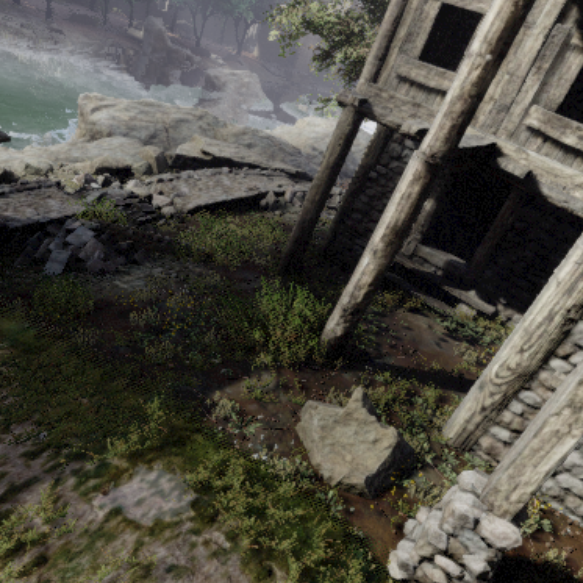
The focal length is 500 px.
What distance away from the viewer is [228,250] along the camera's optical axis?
427 inches

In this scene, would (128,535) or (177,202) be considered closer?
(128,535)

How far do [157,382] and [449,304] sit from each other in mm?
7535

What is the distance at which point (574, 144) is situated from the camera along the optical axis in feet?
25.0

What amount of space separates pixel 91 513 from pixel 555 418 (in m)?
4.06

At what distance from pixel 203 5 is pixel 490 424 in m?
60.2

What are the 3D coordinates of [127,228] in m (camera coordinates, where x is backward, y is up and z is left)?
(-11.13, 1.43, 3.75)

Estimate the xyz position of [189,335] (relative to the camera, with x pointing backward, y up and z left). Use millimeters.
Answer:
(-8052, -697, 1668)

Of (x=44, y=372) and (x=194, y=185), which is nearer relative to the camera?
(x=44, y=372)

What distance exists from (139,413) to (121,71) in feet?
141

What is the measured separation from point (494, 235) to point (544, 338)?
5.22 meters

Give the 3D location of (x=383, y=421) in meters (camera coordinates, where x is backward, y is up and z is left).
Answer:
(-7.12, -1.80, -1.26)

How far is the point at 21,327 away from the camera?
22.8 ft

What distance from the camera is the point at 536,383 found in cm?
626

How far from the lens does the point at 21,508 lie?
4.40 metres

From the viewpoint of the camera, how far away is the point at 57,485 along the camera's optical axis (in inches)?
187

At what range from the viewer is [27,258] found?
9.55 m

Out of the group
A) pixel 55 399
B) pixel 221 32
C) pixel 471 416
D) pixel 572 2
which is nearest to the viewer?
pixel 55 399

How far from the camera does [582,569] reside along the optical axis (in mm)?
5756

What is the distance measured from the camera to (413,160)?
6.63 meters

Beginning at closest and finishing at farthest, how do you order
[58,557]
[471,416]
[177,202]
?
[58,557]
[471,416]
[177,202]

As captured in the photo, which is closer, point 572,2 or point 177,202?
point 572,2

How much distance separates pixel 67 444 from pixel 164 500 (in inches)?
47.6
